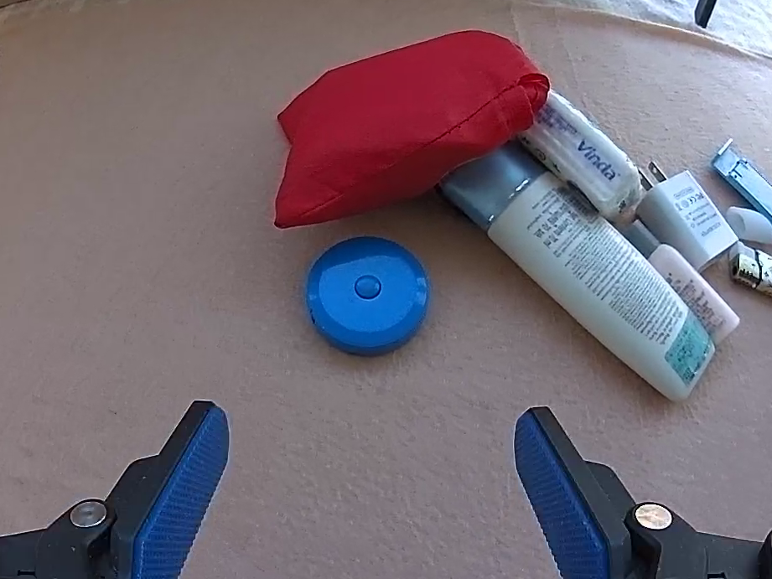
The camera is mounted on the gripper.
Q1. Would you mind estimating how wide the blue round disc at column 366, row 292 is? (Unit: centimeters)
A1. For the blue round disc at column 366, row 292, the width is 4.9 centimeters.

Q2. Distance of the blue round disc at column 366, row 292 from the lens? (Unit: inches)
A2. In this image, the depth of the blue round disc at column 366, row 292 is roughly 8.1 inches.

